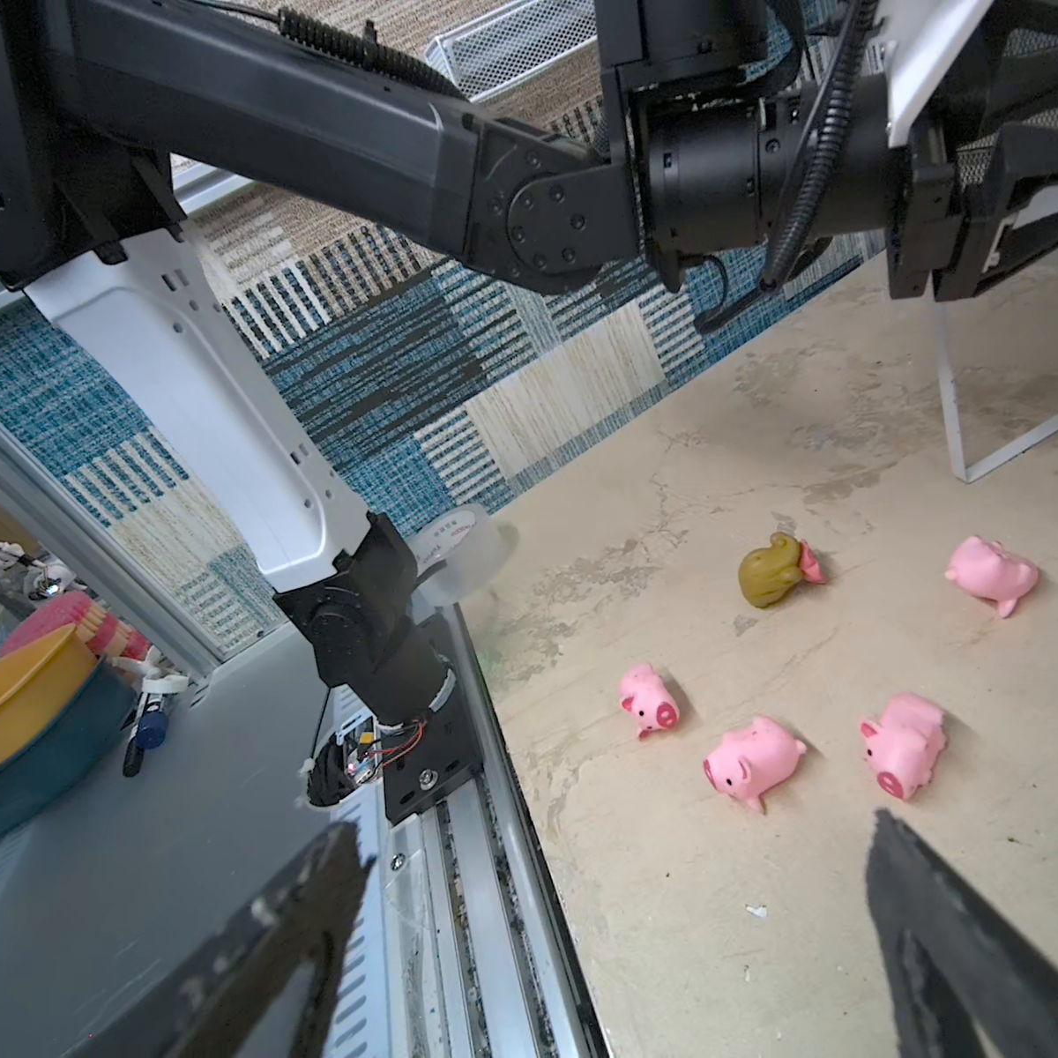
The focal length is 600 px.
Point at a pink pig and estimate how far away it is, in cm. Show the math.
Pixel: (756, 758)
Edges: (727, 793), (780, 726)
Apparent span = √((780 - 727)² + (793 - 726)²) = 85 px
Actual span ≈ 4.1 cm
Distance from the camera = focal length × actual span / apparent span = 600 × 4.1 / 85 = 28.9 cm
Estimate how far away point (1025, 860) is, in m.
0.24
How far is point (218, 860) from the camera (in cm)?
44.5
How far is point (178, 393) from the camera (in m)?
0.32
